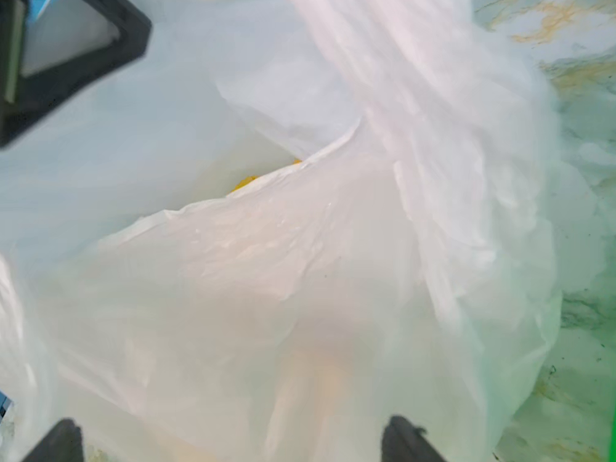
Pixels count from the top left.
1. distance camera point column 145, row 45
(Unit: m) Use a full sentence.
In this image, the depth of point column 145, row 45 is roughly 0.140m.
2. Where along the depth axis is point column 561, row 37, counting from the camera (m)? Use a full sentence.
The distance between the lens and point column 561, row 37 is 0.329m.
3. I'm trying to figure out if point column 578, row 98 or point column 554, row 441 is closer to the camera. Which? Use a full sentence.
Of point column 554, row 441 and point column 578, row 98, the one nearer the lens is point column 554, row 441.
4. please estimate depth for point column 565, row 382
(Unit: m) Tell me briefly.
Point column 565, row 382 sits 0.250m from the camera.
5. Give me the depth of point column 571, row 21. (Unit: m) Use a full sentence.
The distance from the camera to point column 571, row 21 is 0.331m.
